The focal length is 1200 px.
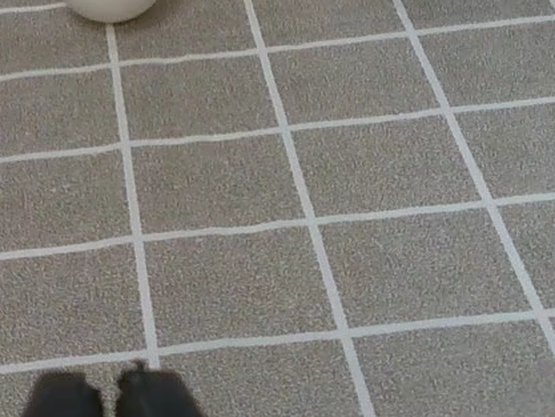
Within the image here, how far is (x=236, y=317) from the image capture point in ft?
1.015

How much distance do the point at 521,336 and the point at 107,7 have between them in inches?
6.64

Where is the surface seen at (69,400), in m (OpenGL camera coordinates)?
(-0.018, -0.017, -0.106)

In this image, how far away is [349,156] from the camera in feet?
1.164

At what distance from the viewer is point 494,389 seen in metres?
0.297

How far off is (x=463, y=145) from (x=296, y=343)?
89 millimetres

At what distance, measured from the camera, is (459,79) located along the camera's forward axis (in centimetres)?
38.1

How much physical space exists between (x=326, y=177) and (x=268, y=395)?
0.078 m

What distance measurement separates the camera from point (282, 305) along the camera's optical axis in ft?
1.027

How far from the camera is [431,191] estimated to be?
34.5 centimetres

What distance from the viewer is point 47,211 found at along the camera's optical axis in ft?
1.096

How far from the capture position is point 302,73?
15.02 inches

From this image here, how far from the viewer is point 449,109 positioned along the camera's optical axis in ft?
1.216

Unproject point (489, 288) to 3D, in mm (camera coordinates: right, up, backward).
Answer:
(53, -20, -321)

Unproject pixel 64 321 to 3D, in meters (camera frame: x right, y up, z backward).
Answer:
(-0.054, -0.029, -0.305)

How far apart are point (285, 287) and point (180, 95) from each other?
84mm

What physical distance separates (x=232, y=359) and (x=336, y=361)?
0.082 ft
